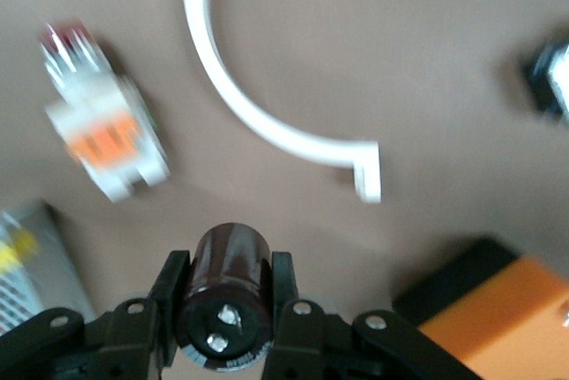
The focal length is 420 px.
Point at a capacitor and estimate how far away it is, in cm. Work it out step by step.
Location: (222, 289)
Opposite edges: (184, 296), (270, 296)
Size in the image = 270 − 184 = 86 px
Physical size ≈ 2.6 cm
Distance = focal length × physical size ÷ size in the image = 420 × 2.6 ÷ 86 = 12.7 cm
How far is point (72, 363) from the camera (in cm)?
10.5
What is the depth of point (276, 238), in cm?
23.2
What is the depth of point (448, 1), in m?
0.214
